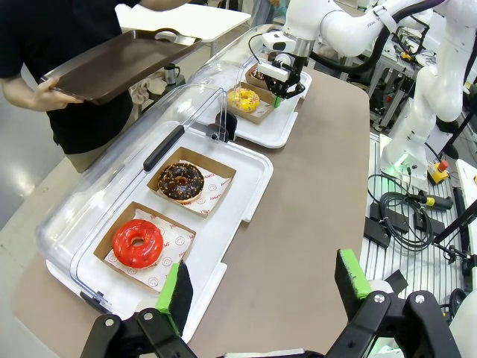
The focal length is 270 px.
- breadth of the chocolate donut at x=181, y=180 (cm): 9
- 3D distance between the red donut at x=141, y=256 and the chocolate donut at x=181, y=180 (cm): 18
